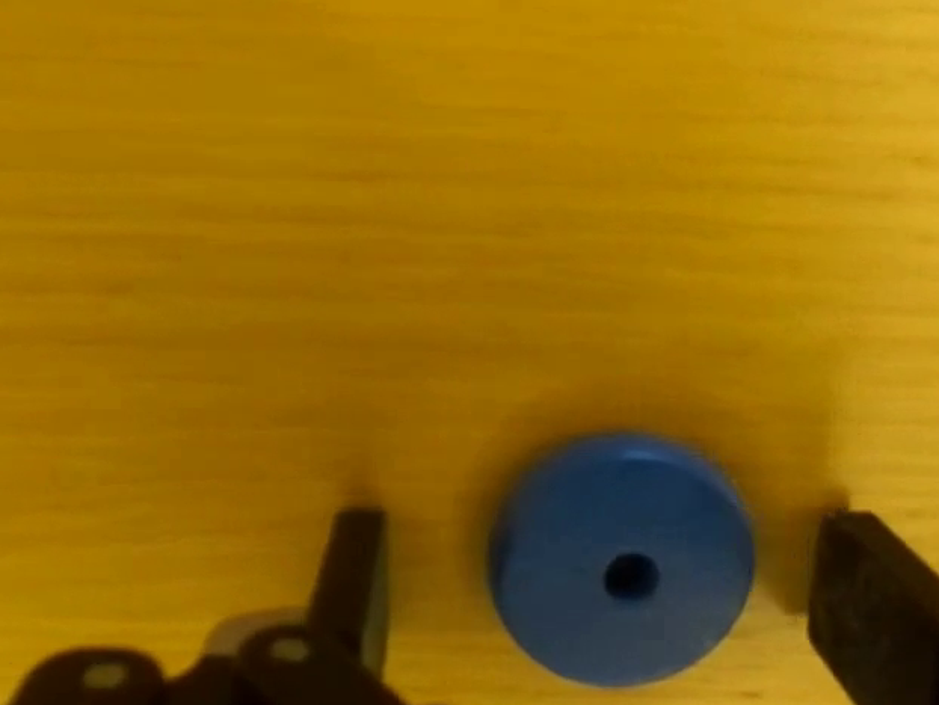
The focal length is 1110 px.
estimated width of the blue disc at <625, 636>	3.7 cm
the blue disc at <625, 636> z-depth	15.9 cm
